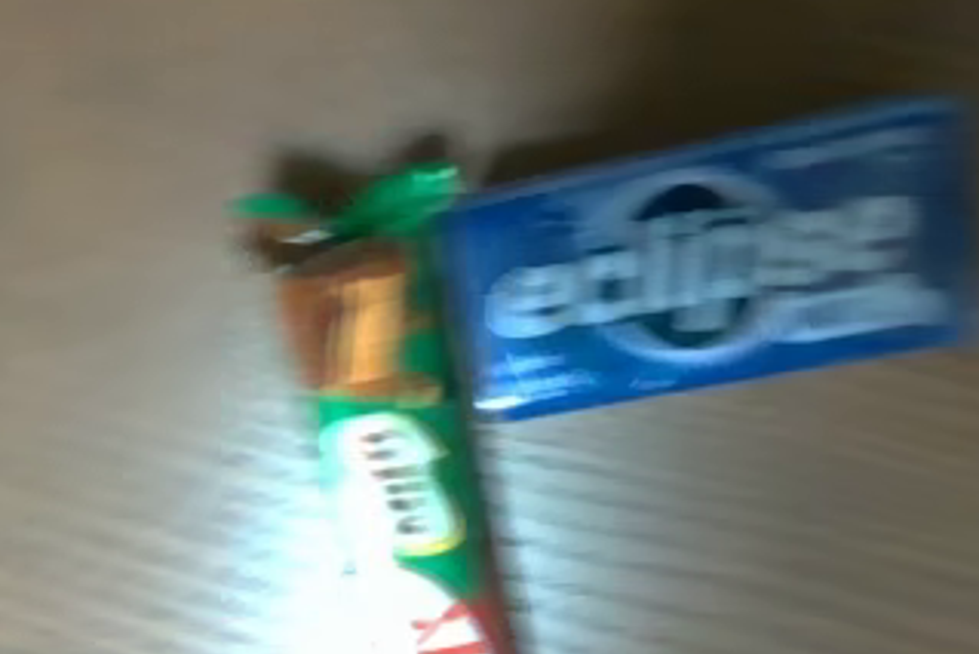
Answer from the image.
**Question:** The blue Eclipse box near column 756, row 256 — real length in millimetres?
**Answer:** 80

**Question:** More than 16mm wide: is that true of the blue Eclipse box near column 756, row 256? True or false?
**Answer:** true

